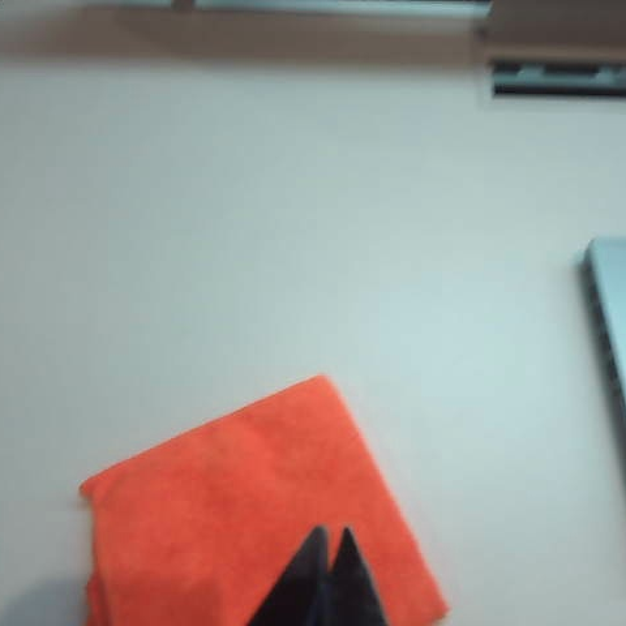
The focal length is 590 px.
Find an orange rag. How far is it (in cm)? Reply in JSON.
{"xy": [204, 515], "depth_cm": 31.9}
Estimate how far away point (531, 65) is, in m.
0.600
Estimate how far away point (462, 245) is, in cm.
45.5
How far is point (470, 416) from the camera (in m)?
0.370
